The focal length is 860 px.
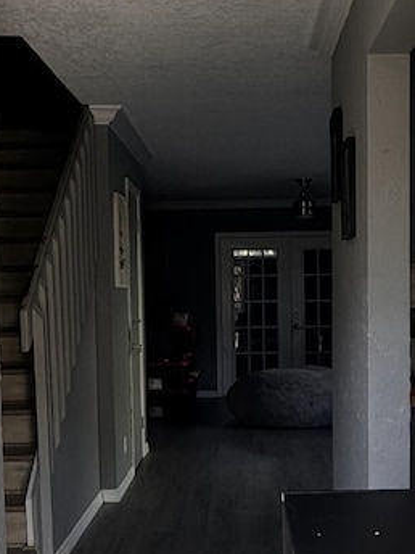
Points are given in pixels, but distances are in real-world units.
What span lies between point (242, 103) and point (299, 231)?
218 inches

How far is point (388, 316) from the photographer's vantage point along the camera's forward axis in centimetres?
285

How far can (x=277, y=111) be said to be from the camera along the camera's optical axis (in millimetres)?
5457

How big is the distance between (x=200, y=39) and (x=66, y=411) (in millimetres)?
2021

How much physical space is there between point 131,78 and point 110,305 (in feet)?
5.30

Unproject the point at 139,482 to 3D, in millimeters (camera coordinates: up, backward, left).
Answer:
(-1488, -6114, 495)

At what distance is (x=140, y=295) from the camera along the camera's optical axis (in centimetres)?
745

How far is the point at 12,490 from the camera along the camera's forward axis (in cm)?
392

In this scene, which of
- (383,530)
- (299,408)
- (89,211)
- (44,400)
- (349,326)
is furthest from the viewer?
(299,408)

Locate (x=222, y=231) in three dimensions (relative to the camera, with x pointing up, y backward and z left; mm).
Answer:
(549, -10802, -192)

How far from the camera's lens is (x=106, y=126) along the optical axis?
5506 millimetres

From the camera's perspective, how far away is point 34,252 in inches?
206

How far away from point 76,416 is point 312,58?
2297 millimetres

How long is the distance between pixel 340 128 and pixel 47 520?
7.29 ft

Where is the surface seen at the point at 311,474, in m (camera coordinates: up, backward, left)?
(-1.46, -6.25, -0.77)

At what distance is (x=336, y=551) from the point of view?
4.53ft

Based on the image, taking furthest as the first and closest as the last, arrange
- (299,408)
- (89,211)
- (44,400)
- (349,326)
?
(299,408) → (89,211) → (44,400) → (349,326)

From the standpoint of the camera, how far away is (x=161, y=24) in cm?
372

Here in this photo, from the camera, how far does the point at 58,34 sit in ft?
12.6

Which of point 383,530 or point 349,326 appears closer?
point 383,530

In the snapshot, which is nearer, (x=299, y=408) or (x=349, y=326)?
(x=349, y=326)

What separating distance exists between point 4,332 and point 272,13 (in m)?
2.14

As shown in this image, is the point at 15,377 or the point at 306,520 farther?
the point at 15,377
